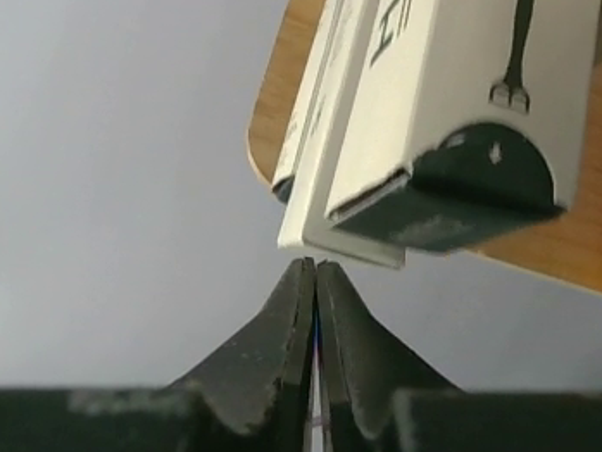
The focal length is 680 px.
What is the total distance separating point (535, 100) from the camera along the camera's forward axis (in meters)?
0.120

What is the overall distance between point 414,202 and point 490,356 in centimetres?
66.4

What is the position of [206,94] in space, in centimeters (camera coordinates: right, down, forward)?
(-8.6, -12.0, 61.1)

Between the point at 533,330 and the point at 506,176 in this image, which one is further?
the point at 533,330

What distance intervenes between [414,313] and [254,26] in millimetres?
340

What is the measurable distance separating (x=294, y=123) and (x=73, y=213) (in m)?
0.436

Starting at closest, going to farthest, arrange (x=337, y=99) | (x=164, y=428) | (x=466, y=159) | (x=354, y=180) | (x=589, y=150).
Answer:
(x=164, y=428), (x=466, y=159), (x=354, y=180), (x=337, y=99), (x=589, y=150)

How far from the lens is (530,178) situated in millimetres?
118

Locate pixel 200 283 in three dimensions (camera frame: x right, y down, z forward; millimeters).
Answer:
(-103, 59, 708)

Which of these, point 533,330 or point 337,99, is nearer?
point 337,99

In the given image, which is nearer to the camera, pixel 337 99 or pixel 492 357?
pixel 337 99

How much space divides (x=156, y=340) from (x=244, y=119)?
27.2 cm

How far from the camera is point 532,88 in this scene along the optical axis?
120 millimetres

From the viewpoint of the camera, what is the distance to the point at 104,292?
0.714 meters

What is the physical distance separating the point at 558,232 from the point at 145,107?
37.8cm

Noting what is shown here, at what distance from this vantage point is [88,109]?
61.9 centimetres

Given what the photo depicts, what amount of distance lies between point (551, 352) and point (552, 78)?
0.681 metres

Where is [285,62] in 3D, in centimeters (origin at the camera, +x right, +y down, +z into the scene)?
(-0.9, -9.9, 40.5)

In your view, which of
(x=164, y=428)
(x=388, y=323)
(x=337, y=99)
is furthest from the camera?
(x=388, y=323)

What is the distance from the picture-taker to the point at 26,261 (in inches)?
27.46

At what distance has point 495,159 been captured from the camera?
0.118 meters

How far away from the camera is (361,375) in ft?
0.262

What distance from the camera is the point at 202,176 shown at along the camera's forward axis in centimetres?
65.0
